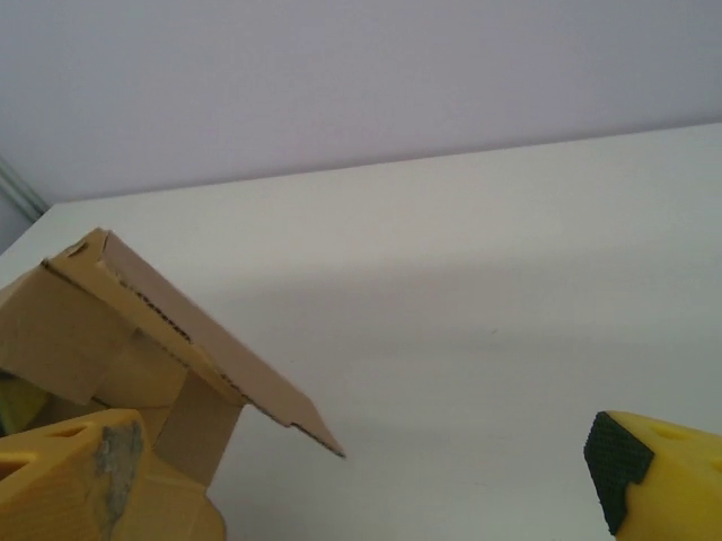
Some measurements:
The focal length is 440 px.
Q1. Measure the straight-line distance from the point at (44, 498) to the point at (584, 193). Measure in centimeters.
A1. It's about 47.1 centimeters.

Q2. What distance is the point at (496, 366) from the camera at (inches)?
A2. Estimated at 13.1 inches.

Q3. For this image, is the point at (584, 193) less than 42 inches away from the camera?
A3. Yes

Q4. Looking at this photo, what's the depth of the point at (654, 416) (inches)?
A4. Approximately 11.0 inches.

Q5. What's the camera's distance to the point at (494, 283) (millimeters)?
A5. It's 389 millimeters away.

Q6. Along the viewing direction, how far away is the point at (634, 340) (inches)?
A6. Approximately 12.5 inches.

